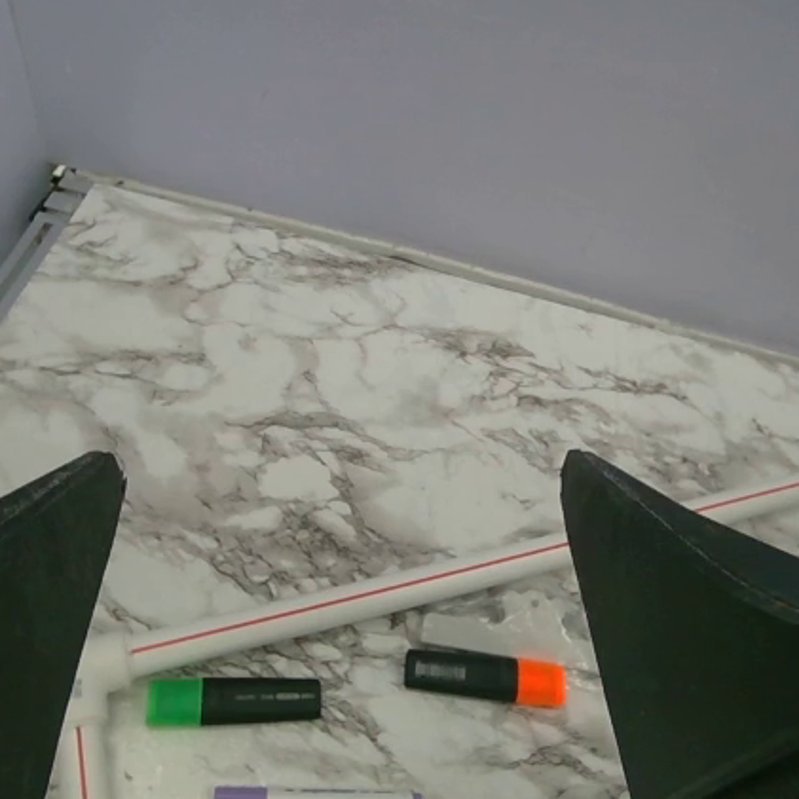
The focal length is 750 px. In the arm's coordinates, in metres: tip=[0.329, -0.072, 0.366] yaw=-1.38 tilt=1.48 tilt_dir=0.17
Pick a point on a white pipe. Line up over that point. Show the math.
White pipe: pixel (164, 650)
Spot straight below the gripper: (277, 748)
Error right in the picture ≈ -0.072 m
Error up in the picture ≈ 0.048 m
Picture right, in the arm's axes = (cos(yaw), sin(yaw)) = (cos(-1.38), sin(-1.38)) = (0.190, -0.982)
Picture up, in the arm's axes = (-sin(yaw), cos(yaw)) = (0.982, 0.190)
Move = error right × picture right + error up × picture up = -0.072 × (0.190, -0.982) + 0.048 × (0.982, 0.190) = (0.033, 0.080) m
Target = tip + move = (0.329, -0.072) + (0.033, 0.080) = (0.362, 0.008) m
Length of the move = √(0.033² + 0.080²) = 0.087 m
Lined up before moving (within 0.02 m)? 0.087 ≥ 0.02, so no
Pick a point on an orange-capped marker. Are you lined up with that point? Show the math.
Orange-capped marker: pixel (471, 674)
Spot straight below the gripper: (277, 748)
Error right in the picture ≈ 0.121 m
Error up in the picture ≈ 0.043 m
Picture right, in the arm's axes = (cos(yaw), sin(yaw)) = (cos(-1.38), sin(-1.38)) = (0.190, -0.982)
Picture up, in the arm's axes = (-sin(yaw), cos(yaw)) = (0.982, 0.190)
Move = error right × picture right + error up × picture up = 0.121 × (0.190, -0.982) + 0.043 × (0.982, 0.190) = (0.065, -0.111) m
Target = tip + move = (0.329, -0.072) + (0.065, -0.111) = (0.394, -0.183) m
Length of the move = √(0.065² + (-0.111)²) = 0.129 m
Lined up (within 0.02 m)? 0.129 ≥ 0.02, so no
